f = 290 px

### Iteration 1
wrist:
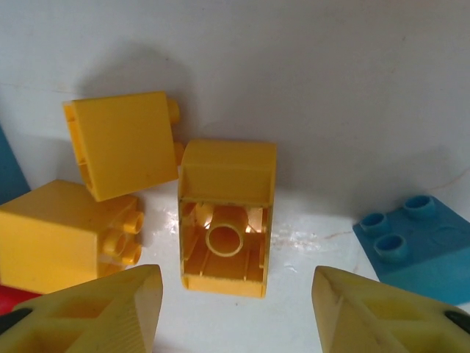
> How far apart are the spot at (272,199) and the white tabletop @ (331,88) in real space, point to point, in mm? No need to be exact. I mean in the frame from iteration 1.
45mm.

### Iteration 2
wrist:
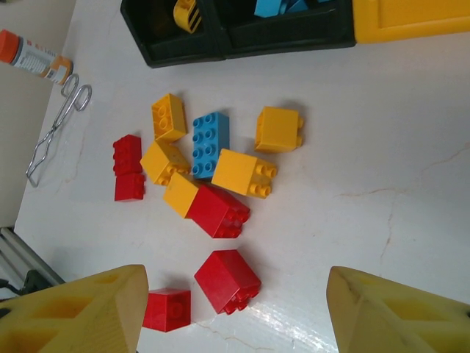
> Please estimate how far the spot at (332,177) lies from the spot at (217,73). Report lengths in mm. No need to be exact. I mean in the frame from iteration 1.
58mm.
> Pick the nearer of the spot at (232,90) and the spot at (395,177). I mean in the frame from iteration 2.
The spot at (395,177).
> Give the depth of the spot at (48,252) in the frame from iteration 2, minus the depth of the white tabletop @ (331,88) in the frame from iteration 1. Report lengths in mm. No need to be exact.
382mm.
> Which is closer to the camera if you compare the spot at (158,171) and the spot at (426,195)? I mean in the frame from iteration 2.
The spot at (426,195).
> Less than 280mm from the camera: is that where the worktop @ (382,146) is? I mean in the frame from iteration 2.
Yes.
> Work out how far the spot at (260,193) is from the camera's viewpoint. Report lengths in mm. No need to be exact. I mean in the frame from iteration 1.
95mm.
